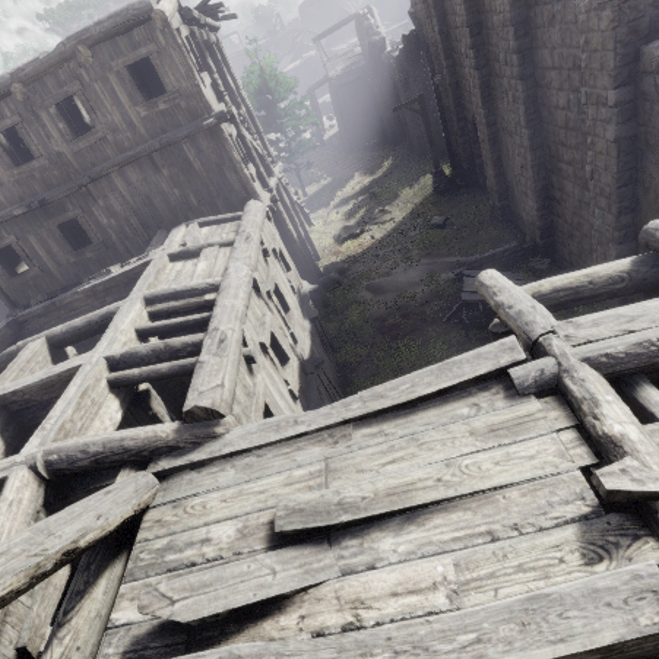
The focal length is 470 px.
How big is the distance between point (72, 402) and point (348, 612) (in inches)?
194

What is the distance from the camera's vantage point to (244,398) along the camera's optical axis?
651 cm

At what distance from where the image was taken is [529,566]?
3073 millimetres

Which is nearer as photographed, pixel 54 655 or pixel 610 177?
pixel 54 655

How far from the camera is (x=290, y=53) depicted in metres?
71.4

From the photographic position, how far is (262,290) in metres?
9.49

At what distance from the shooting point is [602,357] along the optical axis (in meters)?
4.20

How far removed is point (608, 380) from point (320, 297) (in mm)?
14901

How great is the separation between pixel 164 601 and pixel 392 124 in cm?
3672

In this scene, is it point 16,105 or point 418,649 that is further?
point 16,105

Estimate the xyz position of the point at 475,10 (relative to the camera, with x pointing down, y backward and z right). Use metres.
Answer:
(-10.63, -16.57, 4.92)

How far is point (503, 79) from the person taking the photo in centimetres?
1616

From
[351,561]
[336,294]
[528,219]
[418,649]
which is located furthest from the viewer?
[336,294]

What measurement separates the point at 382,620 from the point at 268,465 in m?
2.05

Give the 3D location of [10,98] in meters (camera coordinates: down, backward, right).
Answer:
(-6.32, -13.45, -8.80)

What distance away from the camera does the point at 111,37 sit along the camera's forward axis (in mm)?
12824

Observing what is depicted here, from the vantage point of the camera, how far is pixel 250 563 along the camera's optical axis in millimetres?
3761

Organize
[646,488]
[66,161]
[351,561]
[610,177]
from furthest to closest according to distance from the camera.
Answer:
[66,161] → [610,177] → [351,561] → [646,488]

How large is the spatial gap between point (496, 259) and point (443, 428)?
13834 millimetres

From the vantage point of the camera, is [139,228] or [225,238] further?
[139,228]

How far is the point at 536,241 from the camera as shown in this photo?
53.8ft

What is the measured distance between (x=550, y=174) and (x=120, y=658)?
1574 cm

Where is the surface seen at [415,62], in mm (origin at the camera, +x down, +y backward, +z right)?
(-14719, -27139, 4800)
